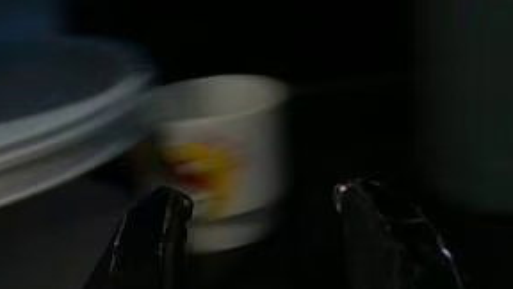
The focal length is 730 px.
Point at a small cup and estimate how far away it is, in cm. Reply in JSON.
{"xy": [218, 123], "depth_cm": 38.5}
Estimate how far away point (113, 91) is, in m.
0.33
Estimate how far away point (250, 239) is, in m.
0.41
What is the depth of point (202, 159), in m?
0.39
